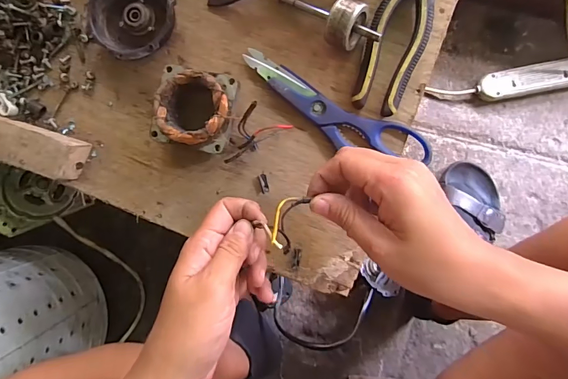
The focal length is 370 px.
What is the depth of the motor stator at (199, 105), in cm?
35.7
